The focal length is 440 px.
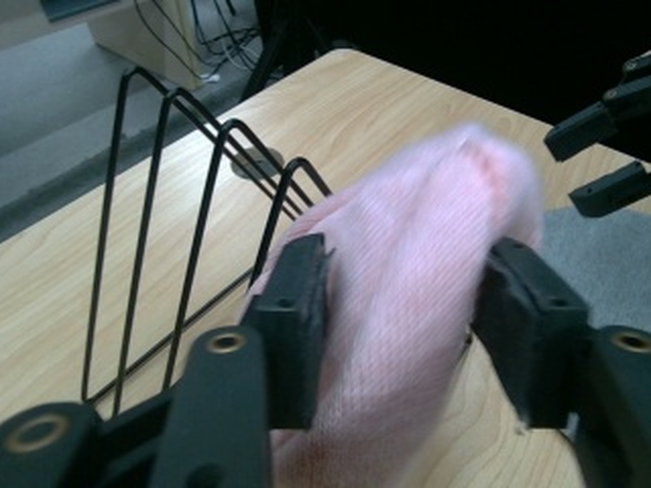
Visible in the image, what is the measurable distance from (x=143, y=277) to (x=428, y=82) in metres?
0.386

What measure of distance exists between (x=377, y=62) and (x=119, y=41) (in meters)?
1.456

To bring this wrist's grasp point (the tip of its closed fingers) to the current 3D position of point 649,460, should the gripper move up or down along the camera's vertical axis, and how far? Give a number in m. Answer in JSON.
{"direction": "down", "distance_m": 0.016}

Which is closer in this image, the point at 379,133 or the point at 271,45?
the point at 379,133

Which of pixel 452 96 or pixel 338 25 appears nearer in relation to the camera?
pixel 452 96

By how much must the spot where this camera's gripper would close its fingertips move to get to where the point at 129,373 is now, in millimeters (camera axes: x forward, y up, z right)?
(171, -73, -140)

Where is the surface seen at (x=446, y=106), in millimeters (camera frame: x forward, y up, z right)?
(491, 155, 137)

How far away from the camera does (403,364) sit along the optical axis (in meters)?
0.081

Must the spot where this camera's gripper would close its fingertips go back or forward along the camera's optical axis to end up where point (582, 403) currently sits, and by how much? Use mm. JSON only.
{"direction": "back", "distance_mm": 44}

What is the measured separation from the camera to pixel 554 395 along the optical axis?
0.073 metres

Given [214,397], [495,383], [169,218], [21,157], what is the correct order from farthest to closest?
[21,157] → [169,218] → [495,383] → [214,397]

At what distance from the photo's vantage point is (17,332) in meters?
0.304

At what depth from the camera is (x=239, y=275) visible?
0.333 meters

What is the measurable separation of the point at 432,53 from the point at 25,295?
1290 millimetres

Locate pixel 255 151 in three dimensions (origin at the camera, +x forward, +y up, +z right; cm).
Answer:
(43.3, 9.0, -6.7)

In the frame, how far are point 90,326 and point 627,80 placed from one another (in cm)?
34.8

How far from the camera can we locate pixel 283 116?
470 millimetres

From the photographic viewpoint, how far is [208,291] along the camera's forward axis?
1.065ft

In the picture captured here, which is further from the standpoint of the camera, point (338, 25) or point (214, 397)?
point (338, 25)

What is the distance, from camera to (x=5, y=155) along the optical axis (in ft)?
4.305

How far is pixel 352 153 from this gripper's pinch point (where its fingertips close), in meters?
0.333

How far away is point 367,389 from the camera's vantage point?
8.1 centimetres

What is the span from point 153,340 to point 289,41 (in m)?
1.276

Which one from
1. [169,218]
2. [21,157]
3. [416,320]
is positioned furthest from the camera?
[21,157]

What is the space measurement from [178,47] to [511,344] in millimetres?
1661

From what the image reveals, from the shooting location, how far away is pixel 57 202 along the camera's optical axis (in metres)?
1.198

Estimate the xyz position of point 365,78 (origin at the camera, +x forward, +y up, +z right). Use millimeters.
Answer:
(526, 198, 48)
